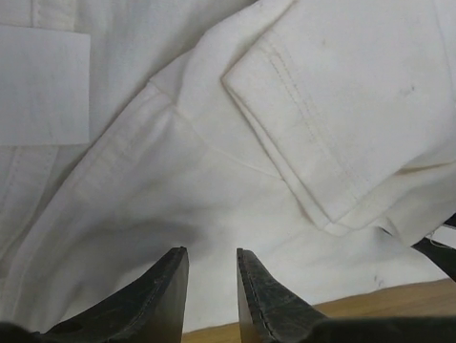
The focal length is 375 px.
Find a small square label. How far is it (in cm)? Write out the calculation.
Location: (33, 85)
Edge pixels: (32, 28), (32, 145)
Apparent span = 145 - 28 = 117 px
Physical span ~ 3.1 cm
Distance = focal length * physical span / apparent span = 375 * 3.1 / 117 = 9.9 cm
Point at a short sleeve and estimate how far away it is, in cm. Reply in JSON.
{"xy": [347, 104], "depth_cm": 14.8}
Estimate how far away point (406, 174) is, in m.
0.185
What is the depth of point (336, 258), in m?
0.220
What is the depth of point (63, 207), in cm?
11.4
